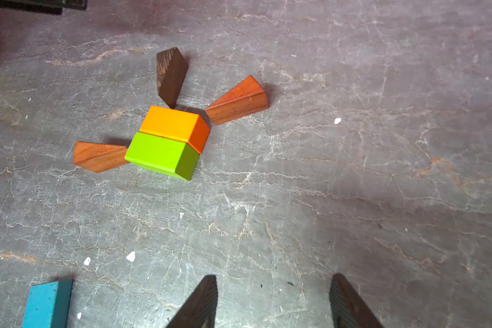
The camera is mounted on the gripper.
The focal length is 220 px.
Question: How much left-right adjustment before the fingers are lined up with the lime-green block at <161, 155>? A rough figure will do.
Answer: 108 mm to the left

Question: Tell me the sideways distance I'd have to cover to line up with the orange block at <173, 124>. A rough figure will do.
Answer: 101 mm to the left

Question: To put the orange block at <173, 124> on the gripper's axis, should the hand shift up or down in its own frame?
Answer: up

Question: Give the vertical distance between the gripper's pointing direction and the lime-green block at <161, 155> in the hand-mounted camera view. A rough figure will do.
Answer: 1 mm up

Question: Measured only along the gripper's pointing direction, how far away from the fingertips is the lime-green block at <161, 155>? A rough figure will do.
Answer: about 131 mm

